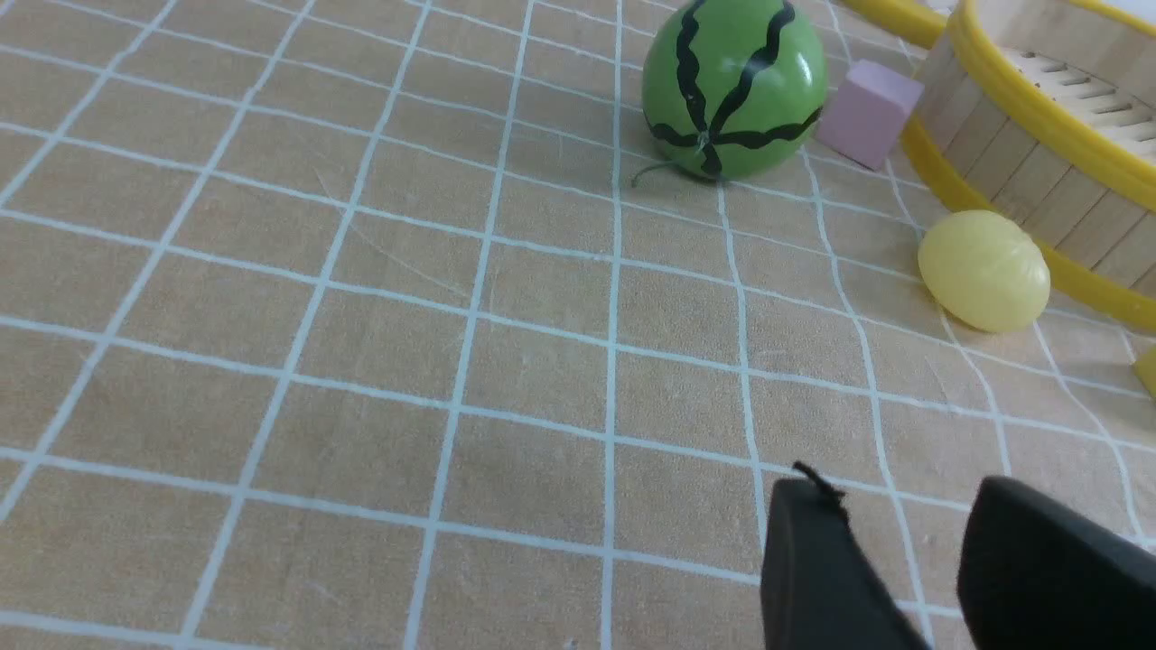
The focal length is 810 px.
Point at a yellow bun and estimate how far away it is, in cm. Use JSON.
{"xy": [984, 272], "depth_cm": 32.6}
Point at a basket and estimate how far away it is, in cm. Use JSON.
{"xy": [1039, 118], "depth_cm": 36.0}
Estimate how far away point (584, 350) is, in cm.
27.0
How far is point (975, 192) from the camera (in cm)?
39.3
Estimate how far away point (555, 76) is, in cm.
38.6
